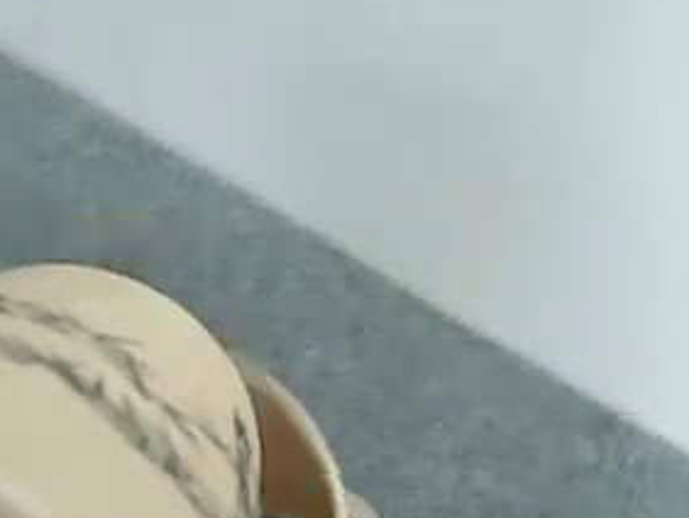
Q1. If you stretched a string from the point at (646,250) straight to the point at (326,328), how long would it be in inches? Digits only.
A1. 7

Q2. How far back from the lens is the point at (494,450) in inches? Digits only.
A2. 19

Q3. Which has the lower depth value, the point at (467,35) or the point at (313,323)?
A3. point at (467,35)

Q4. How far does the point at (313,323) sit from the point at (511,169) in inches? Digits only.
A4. 5

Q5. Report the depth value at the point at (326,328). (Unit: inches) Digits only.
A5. 21

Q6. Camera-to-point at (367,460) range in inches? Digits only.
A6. 19

